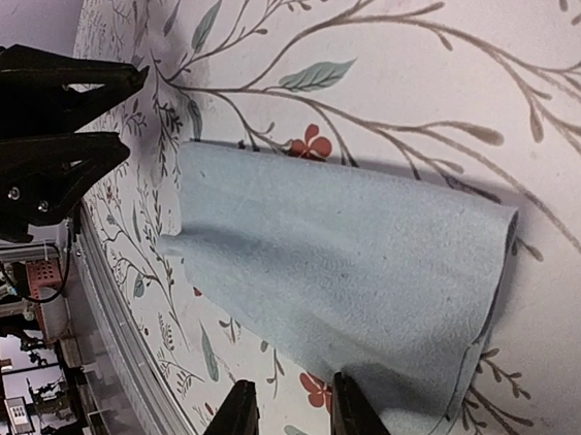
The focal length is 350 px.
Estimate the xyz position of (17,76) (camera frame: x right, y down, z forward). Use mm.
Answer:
(-135, -69, 128)

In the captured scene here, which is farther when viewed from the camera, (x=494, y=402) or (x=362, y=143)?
(x=362, y=143)

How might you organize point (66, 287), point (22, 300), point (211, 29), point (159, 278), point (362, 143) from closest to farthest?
point (362, 143)
point (211, 29)
point (159, 278)
point (66, 287)
point (22, 300)

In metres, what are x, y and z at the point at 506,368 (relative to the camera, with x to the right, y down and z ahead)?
(0.046, 0.032, 0.061)

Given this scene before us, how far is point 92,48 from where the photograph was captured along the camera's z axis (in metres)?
0.341

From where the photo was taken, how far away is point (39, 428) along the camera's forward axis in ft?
7.243

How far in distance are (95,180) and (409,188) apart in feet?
0.454

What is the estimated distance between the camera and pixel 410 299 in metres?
0.076

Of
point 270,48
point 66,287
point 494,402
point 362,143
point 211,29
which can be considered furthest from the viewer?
point 66,287

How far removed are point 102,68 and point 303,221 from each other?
0.120 metres

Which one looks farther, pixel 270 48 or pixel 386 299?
pixel 270 48

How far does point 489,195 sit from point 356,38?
0.052 m

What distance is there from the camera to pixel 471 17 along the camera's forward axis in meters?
0.060

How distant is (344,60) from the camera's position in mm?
87

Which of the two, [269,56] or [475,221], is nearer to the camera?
[475,221]

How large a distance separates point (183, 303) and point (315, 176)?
114 millimetres

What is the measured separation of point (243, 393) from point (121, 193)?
8.05 inches

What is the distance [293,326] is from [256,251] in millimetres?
28

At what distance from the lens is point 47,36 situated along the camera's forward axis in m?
0.472

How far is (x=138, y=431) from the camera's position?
30.5 centimetres

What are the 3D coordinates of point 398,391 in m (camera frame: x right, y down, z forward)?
(0.028, 0.044, 0.080)

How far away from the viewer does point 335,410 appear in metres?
0.081

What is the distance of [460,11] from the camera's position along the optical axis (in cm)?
6.1
